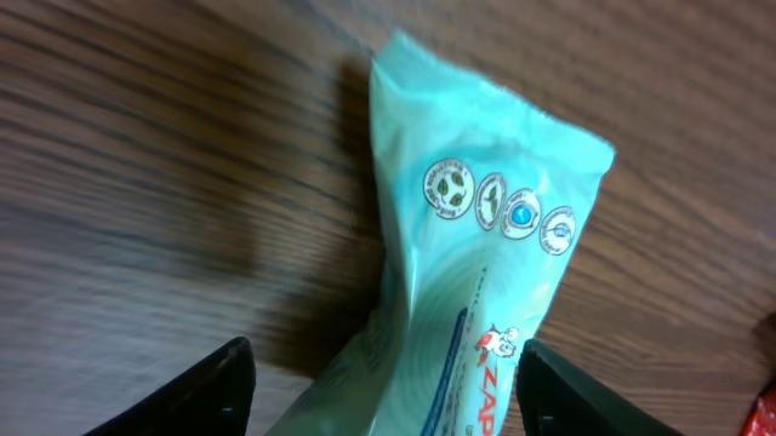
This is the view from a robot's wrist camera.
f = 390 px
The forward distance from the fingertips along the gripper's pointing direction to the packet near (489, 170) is 0.9 in.
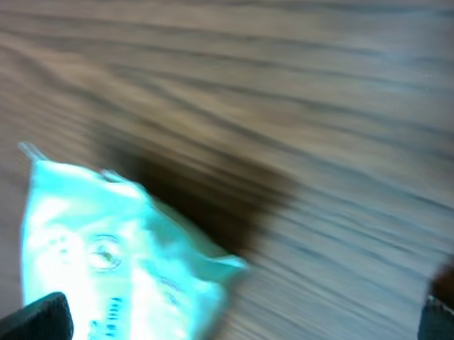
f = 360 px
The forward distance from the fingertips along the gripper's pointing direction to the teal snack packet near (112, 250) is 1.0 in.
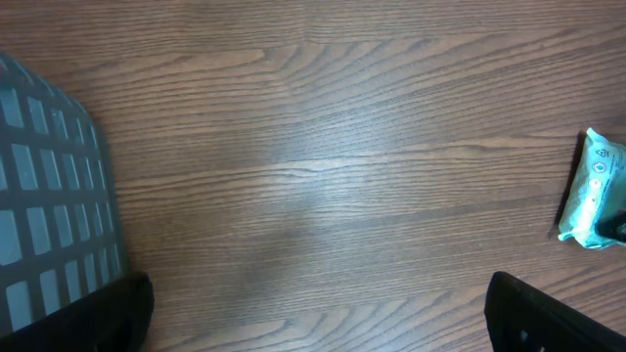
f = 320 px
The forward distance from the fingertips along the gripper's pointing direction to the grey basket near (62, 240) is 3.5 in.
